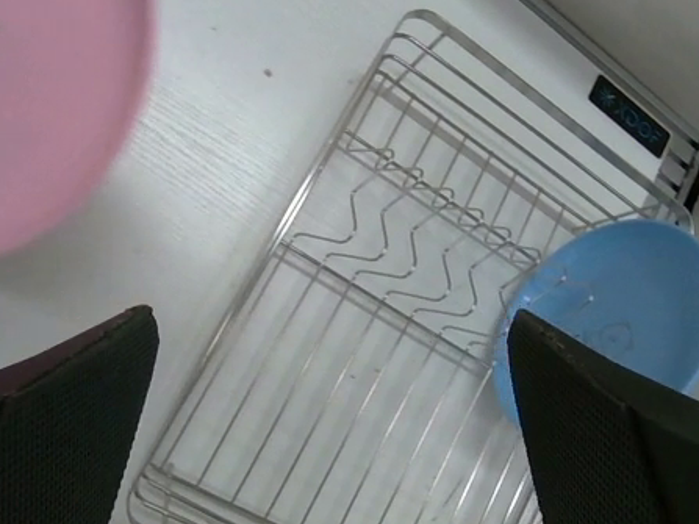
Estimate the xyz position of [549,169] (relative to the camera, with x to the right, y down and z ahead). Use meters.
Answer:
(0.193, -0.089, 0.585)

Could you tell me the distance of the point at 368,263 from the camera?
0.531 m

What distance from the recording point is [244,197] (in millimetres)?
502

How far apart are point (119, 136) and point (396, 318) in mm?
337

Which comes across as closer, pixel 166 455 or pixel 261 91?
pixel 166 455

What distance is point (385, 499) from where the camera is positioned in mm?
529

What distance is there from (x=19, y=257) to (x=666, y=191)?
2.084 feet

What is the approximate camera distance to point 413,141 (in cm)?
54.8

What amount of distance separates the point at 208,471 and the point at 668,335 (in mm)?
363

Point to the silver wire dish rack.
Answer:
[372,416]

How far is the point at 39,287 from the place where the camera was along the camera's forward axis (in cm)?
45.2

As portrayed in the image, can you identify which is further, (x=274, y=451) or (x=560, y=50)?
(x=560, y=50)

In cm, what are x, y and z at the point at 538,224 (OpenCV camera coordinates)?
(18.2, -3.6, 58.5)

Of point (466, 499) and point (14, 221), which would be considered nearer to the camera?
point (14, 221)

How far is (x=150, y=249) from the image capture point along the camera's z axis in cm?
47.8

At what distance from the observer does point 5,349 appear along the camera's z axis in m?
0.443

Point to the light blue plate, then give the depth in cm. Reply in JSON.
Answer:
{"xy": [623, 305], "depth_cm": 48.8}

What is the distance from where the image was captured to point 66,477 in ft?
0.343

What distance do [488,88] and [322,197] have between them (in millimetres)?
195
